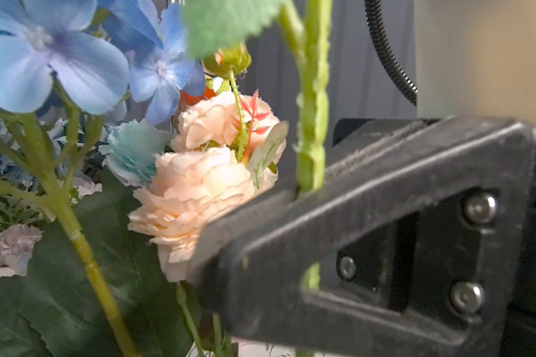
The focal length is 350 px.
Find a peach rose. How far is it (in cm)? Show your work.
Pixel: (199, 184)
Opposite edges: (152, 240), (229, 148)
Size in the image = √((229 − 152)² + (240 − 148)²) = 120 px
Real size ≈ 5.9 cm
Distance = focal length × real size ÷ size in the image = 350 × 5.9 ÷ 120 = 17.2 cm
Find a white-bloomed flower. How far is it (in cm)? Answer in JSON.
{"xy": [14, 243], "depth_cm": 23.8}
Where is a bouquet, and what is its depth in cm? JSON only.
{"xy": [7, 208], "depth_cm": 24.6}
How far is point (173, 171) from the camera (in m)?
0.18
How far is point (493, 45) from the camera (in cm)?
9.5
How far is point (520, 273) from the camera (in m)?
0.09
